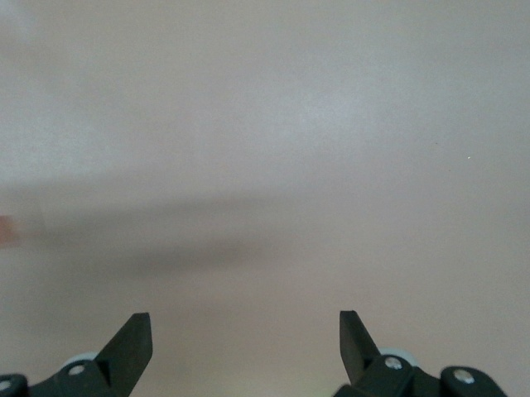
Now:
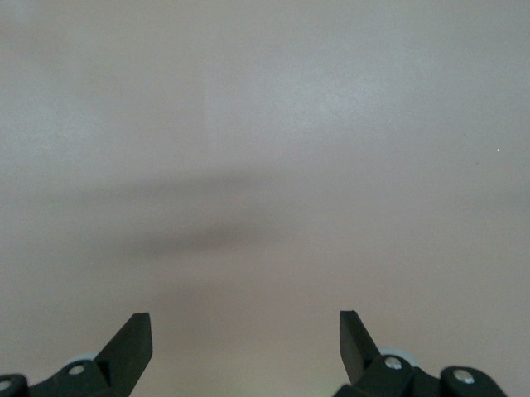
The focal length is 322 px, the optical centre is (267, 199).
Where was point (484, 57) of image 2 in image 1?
[451, 71]
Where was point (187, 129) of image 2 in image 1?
[175, 138]
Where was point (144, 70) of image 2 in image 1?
[135, 83]
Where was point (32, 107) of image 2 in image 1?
[31, 118]
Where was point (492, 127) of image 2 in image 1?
[462, 136]
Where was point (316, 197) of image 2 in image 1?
[297, 202]
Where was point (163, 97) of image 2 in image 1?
[153, 108]
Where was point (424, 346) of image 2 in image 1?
[405, 350]
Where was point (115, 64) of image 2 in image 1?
[109, 78]
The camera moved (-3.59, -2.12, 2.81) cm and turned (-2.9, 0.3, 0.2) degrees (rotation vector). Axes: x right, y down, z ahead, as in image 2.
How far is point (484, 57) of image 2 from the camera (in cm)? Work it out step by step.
Same point in image 1: (451, 71)
Lens distortion: small
Without the rotation = (451, 71) rotated by (2.9, -0.3, -0.2) degrees = (452, 51)
Shift in x = 452 - 484 = -32 px
Pixels from centre = 452 - 267 = 185 px
Depth = (focal length * move right - pixels from centre * move ahead) / shift = (322 * (-3.59) - 185 * 2.81) / (-32) = (-1155.98 - 519.85) / (-32) = -1675.83 / (-32) = 52.4 cm
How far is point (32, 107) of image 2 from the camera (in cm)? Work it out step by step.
Same point in image 1: (31, 118)
Lens distortion: small
Without the rotation = (31, 118) rotated by (2.9, -0.3, -0.2) degrees = (25, 101)
Shift in x = 25 - 32 = -7 px, too small to triangulate
Depth by eye ~ 55.3 cm
